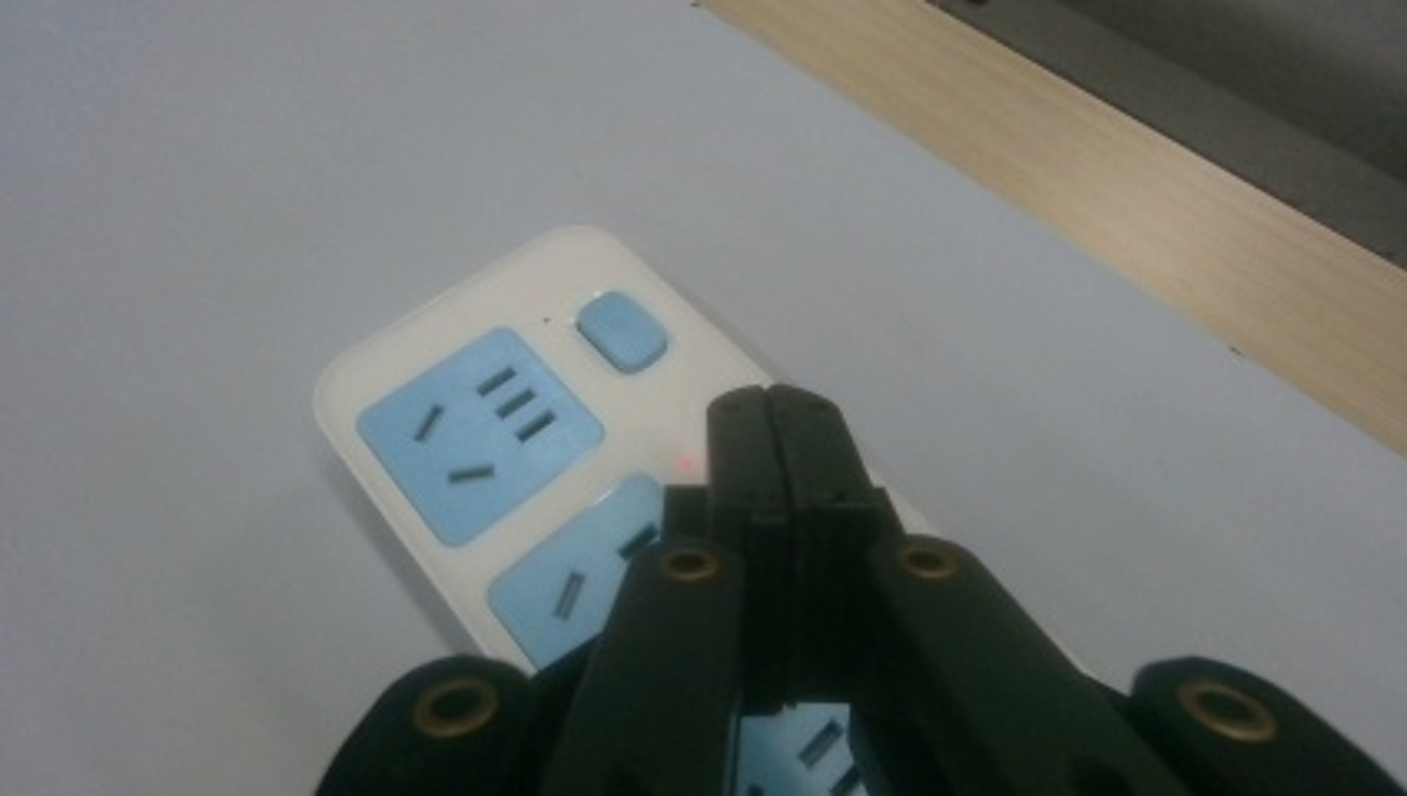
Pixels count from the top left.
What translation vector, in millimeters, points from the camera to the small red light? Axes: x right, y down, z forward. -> -3, 12, 132
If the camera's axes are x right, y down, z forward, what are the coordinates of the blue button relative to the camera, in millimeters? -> -16, -13, 143
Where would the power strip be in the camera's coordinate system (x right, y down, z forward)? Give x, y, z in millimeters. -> -46, 6, 132
